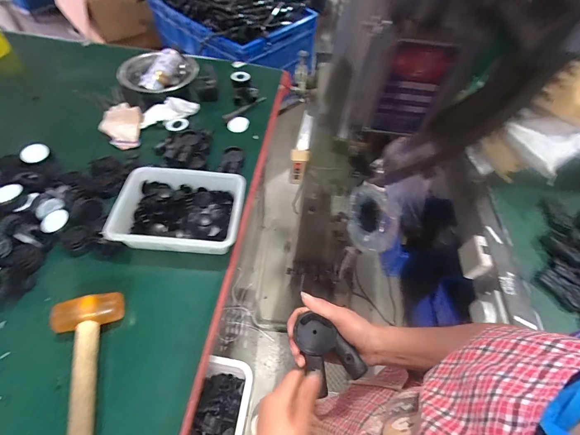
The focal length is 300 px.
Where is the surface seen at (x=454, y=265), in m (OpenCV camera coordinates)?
(0.817, 0.238, 1.487)

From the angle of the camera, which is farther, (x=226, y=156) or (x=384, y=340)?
(x=226, y=156)

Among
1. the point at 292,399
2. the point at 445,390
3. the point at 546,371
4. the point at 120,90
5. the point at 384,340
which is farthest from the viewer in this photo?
the point at 120,90

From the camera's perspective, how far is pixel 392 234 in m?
0.76

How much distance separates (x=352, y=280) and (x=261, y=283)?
432mm

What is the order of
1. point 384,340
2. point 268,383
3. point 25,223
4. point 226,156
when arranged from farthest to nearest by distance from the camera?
point 268,383 > point 226,156 > point 25,223 > point 384,340

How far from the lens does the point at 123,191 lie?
0.59 m

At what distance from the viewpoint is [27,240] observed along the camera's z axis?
1.802 feet

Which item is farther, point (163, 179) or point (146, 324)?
point (163, 179)

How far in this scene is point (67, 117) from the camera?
79.6 centimetres

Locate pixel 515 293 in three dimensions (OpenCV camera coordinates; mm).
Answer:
(510, 173, 676)

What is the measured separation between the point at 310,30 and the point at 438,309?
206.4cm

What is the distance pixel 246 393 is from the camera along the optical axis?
1.02 m

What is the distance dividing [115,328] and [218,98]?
2.075ft

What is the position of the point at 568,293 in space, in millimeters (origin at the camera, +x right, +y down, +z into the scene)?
(631, 173, 677)

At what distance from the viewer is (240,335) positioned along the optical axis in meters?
1.31

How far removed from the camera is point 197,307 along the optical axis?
21.17 inches

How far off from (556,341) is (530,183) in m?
0.85

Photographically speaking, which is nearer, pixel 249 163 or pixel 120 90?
pixel 249 163

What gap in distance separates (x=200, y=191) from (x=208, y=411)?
77.3cm

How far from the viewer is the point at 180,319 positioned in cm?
52.4

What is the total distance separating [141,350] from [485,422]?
474mm

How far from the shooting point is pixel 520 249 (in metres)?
0.75
